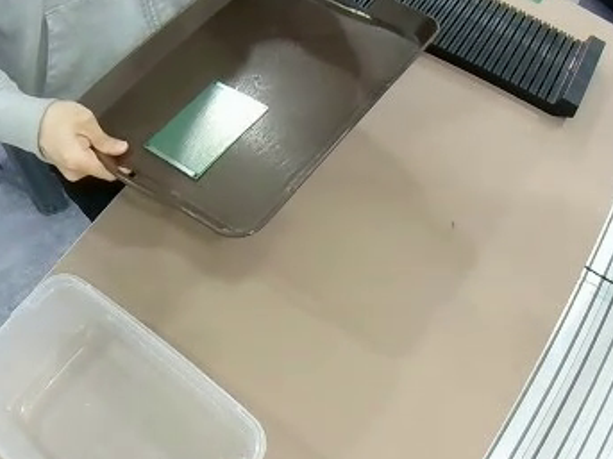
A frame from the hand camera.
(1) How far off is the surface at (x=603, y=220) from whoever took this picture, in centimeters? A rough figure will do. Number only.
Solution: 87
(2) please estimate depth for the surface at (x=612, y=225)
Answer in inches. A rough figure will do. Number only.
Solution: 40
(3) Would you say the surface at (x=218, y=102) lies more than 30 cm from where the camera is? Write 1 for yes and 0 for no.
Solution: 1
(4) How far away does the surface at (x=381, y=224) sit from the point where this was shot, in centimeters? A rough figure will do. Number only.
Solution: 86
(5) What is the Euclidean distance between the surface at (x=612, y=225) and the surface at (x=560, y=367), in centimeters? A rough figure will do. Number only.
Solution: 28
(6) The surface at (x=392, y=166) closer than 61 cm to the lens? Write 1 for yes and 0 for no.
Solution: 0
